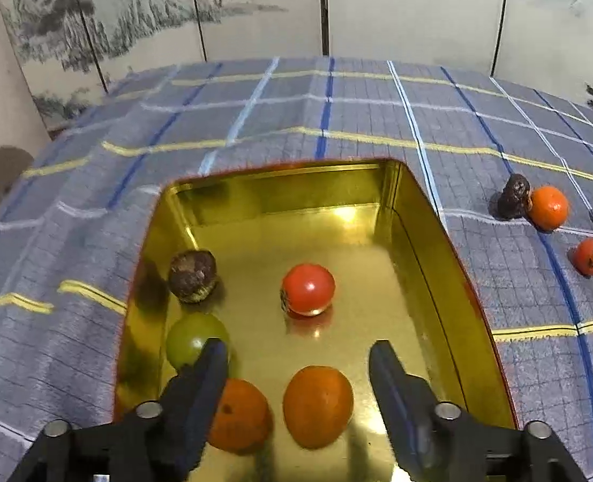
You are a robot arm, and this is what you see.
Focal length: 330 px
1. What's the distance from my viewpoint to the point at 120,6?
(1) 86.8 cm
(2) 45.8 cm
1
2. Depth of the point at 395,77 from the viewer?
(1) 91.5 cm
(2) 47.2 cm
2
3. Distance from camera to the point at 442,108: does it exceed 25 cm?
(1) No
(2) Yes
2
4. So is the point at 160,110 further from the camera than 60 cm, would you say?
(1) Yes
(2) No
2
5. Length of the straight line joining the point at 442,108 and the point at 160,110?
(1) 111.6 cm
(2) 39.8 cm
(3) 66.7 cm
2
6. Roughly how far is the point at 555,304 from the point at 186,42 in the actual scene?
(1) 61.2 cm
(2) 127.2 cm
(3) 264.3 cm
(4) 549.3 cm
2
